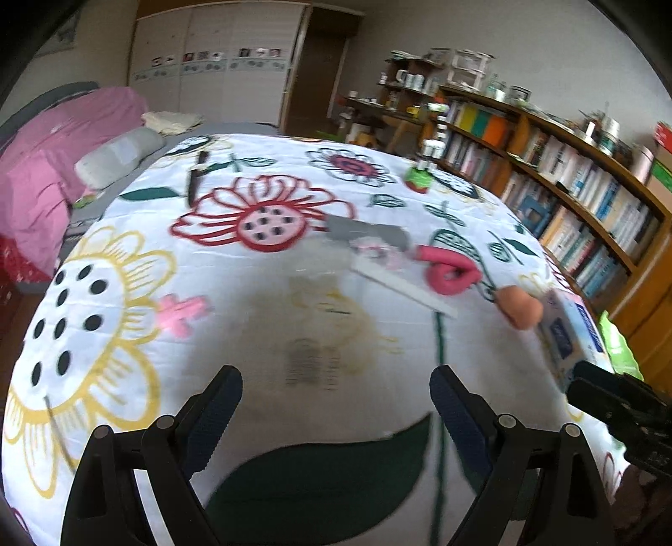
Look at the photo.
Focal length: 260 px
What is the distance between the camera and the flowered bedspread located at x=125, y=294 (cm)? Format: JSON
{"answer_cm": 15.8}

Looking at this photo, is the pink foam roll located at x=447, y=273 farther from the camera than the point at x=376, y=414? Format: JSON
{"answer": true}

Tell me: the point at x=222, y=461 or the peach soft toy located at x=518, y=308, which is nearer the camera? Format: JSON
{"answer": "point at x=222, y=461"}

